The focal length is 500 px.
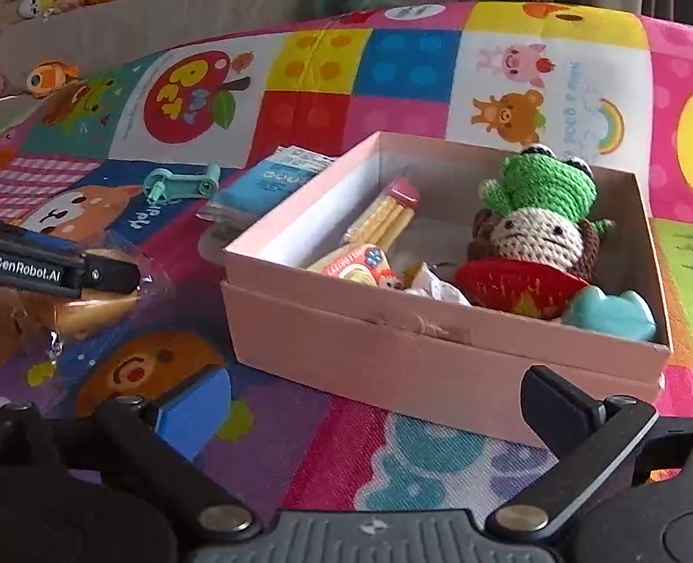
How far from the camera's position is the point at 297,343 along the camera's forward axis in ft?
0.756

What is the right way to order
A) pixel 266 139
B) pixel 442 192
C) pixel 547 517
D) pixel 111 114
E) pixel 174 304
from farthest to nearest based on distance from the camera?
pixel 111 114 > pixel 266 139 > pixel 442 192 > pixel 174 304 > pixel 547 517

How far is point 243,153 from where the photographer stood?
19.88 inches

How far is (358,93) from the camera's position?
0.475 meters

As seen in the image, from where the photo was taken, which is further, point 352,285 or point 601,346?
point 352,285

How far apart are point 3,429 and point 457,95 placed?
1.503 ft

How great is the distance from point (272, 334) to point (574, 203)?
0.600ft

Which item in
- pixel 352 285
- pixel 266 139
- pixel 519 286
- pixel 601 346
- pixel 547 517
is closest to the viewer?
pixel 547 517

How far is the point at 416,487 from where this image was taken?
195 mm

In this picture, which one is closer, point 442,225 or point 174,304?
point 174,304

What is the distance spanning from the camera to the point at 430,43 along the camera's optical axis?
466 millimetres

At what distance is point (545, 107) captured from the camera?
425mm

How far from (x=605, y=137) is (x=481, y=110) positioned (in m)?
0.121

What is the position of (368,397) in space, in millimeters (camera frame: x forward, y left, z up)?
(230, -10, -54)

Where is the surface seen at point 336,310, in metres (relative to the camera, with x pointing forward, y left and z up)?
(0.211, 0.004, -0.012)

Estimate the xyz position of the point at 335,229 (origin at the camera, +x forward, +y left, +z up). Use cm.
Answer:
(33.0, 0.8, 3.4)

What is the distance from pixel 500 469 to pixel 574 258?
0.108m

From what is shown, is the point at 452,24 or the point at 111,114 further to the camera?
the point at 111,114

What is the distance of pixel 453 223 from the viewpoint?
14.74 inches

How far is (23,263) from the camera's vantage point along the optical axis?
0.184m

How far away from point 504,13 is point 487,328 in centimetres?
44.5

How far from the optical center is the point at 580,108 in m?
0.415

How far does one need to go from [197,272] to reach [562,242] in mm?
233
